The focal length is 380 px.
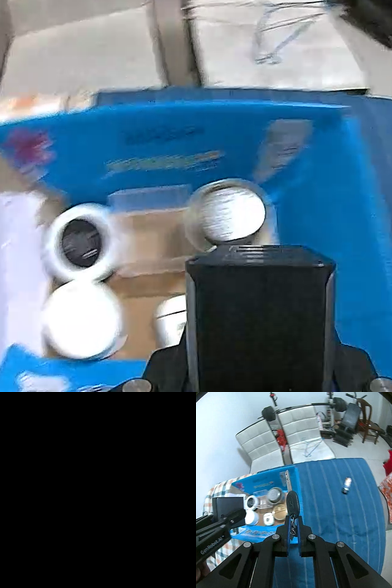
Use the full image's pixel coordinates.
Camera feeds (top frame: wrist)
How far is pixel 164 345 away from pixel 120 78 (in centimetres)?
67.6

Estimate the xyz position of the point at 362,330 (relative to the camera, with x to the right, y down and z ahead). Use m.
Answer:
(0.129, 0.106, 0.263)

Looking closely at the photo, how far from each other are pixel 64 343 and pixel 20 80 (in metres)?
0.783

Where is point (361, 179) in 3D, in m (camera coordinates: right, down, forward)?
(0.132, -0.015, 0.282)

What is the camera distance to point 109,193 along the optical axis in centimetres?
36.9

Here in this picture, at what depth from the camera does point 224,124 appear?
0.317 metres

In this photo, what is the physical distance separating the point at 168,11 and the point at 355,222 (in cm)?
151.0

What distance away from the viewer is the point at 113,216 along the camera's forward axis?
0.378 meters

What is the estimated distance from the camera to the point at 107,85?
2.728 ft

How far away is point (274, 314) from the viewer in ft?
0.228

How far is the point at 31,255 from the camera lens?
344 millimetres

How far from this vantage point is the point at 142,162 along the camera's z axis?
344mm

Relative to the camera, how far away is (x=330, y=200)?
31.1 centimetres

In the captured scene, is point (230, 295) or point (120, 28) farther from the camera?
point (120, 28)

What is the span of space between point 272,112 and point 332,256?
0.133 m

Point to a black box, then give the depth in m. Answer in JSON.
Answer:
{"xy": [260, 364], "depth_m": 0.069}

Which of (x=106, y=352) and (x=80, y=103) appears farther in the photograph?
(x=80, y=103)

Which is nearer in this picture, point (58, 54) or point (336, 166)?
point (336, 166)
